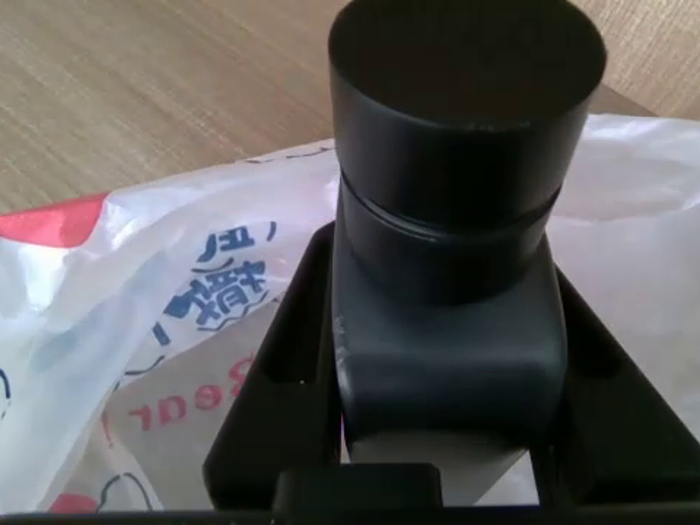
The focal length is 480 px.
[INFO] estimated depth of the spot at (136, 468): 18.4 cm
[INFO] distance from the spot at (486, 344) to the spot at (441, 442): 2.2 cm
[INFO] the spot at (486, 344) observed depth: 7.2 cm
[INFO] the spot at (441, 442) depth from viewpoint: 8.2 cm
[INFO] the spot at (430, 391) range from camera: 7.3 cm
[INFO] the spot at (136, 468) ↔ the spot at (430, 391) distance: 15.5 cm
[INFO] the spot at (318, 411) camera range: 7.5 cm
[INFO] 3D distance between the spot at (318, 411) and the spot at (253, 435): 1.0 cm
